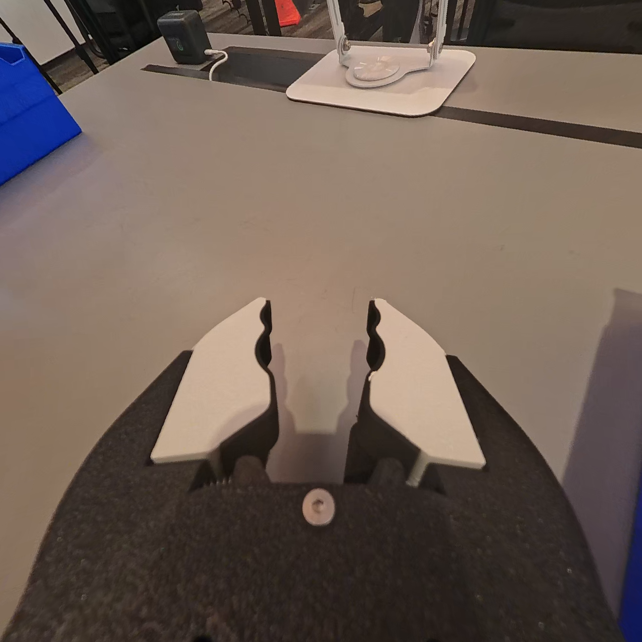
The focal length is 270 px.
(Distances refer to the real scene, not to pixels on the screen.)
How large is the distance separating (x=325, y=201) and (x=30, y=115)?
47.3 centimetres

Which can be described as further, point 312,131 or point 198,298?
point 312,131

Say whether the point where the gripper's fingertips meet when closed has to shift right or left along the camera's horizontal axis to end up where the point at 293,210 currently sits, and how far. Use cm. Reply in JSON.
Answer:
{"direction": "left", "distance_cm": 2.9}

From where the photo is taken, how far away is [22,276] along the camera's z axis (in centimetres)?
29.1

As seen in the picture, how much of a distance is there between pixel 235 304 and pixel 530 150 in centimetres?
31.6

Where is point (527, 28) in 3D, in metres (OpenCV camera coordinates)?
(0.585, -0.830, 0.763)

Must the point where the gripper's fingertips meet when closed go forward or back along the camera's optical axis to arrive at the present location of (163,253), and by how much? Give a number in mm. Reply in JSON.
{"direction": "forward", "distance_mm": 130}

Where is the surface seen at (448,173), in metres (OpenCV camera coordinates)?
(0.126, -0.145, 0.265)

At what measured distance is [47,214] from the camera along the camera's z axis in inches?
13.49

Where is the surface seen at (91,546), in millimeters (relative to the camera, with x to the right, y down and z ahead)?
(-40, 39, 47)

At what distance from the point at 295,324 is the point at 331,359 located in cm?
4.2

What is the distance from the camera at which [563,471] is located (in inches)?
5.60

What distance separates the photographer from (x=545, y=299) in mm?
189

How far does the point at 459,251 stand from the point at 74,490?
0.249 meters

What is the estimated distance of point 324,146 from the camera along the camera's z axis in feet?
1.052

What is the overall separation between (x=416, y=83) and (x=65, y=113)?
52.5 centimetres

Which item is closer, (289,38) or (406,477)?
(406,477)

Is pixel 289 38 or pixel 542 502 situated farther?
pixel 289 38

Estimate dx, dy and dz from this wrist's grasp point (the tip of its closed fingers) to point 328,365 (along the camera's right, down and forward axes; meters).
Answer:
(0.005, 0.041, 0.047)

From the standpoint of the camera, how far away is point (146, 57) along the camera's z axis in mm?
582

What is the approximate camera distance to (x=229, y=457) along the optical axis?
0.064 meters

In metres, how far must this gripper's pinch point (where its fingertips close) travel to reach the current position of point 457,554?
0.113

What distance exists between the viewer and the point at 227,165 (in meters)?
0.334

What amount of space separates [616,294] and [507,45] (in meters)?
1.089

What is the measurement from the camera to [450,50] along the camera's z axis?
1.229ft

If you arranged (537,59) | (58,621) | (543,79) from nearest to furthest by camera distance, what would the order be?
(58,621) < (543,79) < (537,59)

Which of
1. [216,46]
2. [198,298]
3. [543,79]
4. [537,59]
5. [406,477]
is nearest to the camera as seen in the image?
[406,477]
